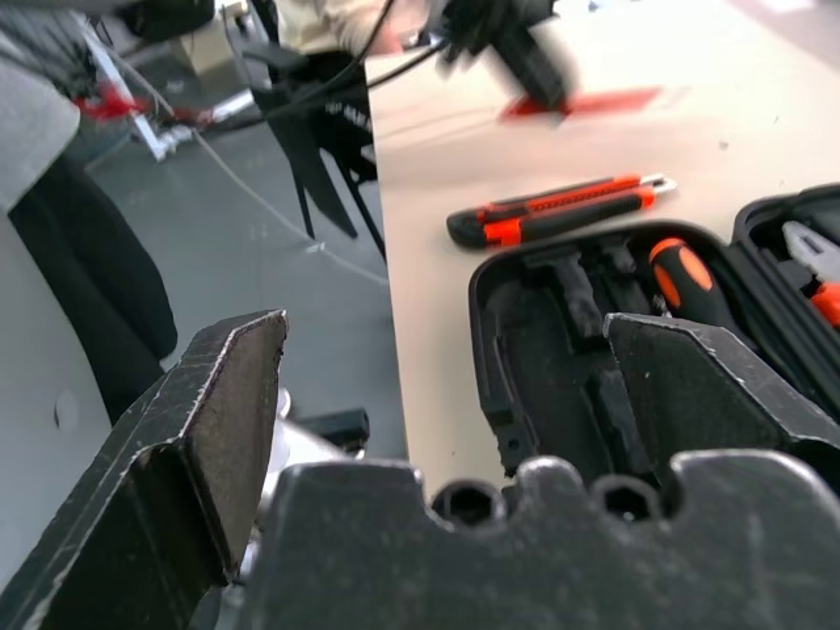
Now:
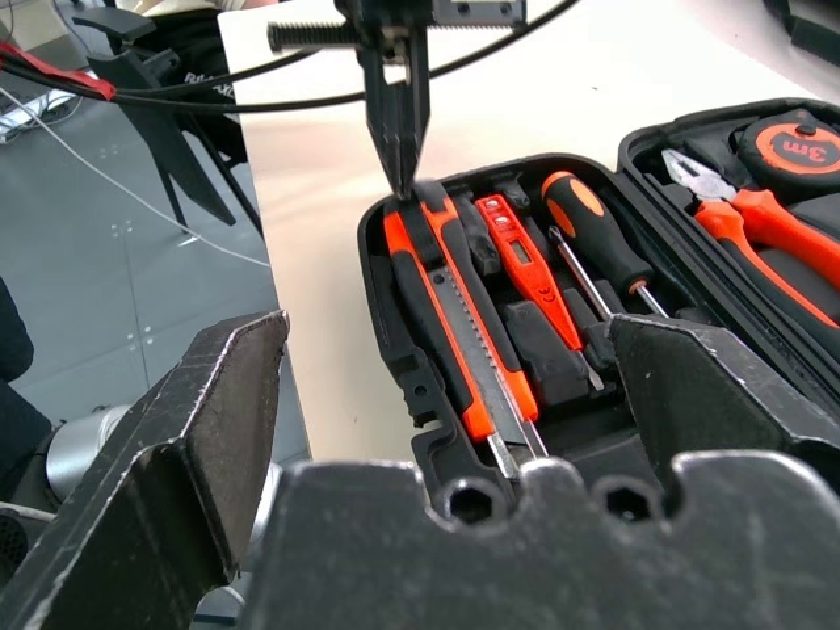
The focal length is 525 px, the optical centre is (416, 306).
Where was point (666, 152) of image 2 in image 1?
[788, 226]
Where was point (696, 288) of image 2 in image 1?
[803, 374]
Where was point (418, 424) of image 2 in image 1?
[508, 474]
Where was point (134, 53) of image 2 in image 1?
[288, 84]
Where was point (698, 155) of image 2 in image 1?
[825, 231]
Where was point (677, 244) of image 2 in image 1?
[787, 327]
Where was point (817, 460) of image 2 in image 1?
on the gripper
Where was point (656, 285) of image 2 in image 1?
hidden
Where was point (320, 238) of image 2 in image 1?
[436, 283]
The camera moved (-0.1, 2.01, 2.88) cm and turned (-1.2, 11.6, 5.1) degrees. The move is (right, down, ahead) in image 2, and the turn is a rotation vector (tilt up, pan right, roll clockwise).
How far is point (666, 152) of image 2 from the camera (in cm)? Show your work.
Match in image 1: (788, 226)
Lens distortion: small
Without the rotation = (788, 226) rotated by (1.2, -11.6, -5.1) degrees = (640, 199)
Parallax in y = 199 - 152 = 47 px
Pixels from centre = 199 - 306 = -107 px
Depth = (focal length * move down - pixels from centre * move ahead) / parallax = (525 * 2.01 - (-107) * 2.88) / 47 = (1055.25 - (-308.16)) / 47 = 1363.41 / 47 = 29.0 cm
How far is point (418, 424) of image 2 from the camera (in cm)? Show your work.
Match in image 1: (508, 474)
Lens distortion: small
Without the rotation = (508, 474) rotated by (1.2, -11.6, -5.1) degrees = (414, 455)
Parallax in y = 455 - 424 = 31 px
Pixels from centre = 455 - 306 = 149 px
Depth = (focal length * move down - pixels from centre * move ahead) / parallax = (525 * 2.01 - 149 * 2.88) / 31 = (1055.25 - 429.12) / 31 = 626.13 / 31 = 20.2 cm
